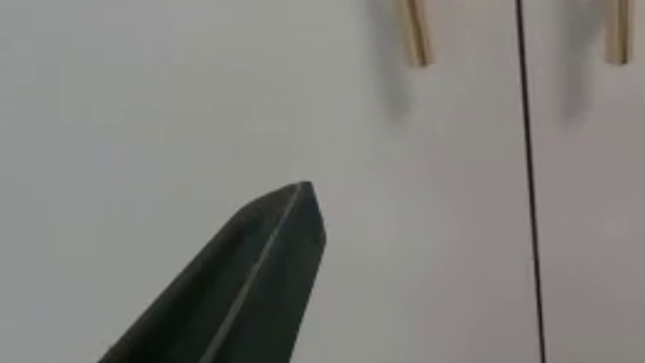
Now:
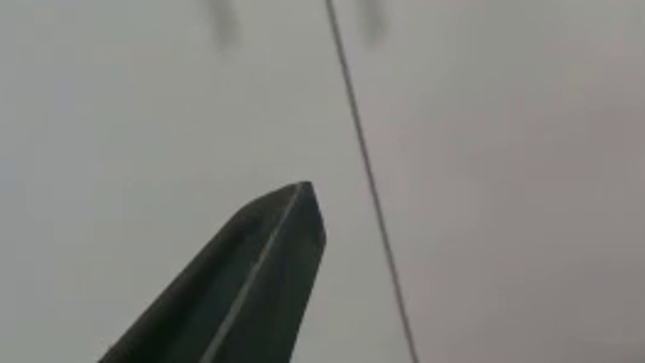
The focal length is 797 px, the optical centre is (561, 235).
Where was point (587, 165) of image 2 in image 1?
out of view
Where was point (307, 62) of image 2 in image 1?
[506, 168]
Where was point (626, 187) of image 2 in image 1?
out of view
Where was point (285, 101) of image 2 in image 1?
[470, 210]
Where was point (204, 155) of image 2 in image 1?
[361, 267]
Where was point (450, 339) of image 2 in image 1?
out of view
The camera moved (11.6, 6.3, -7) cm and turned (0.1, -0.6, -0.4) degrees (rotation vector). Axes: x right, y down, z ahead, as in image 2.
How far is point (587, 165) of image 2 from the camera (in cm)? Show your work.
Same point in image 1: out of view, so can't triangulate
Estimated depth ≈ 48.1 cm
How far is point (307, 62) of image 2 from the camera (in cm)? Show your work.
Same point in image 1: (506, 168)
Lens distortion: small
With the camera's turn undone = (506, 168) rotated by (-0.1, 0.6, 0.4) degrees = (515, 169)
Disparity in x = 515 - 307 = 208 px
Pixels from centre = 515 - 561 = -46 px
Depth = (focal length × move right - pixels from centre × move ahead) / disparity = (797 × 11.6 - (-46) × (-7)) / 208 = (9245.2 - 322) / 208 = 8923.2 / 208 = 42.9 cm
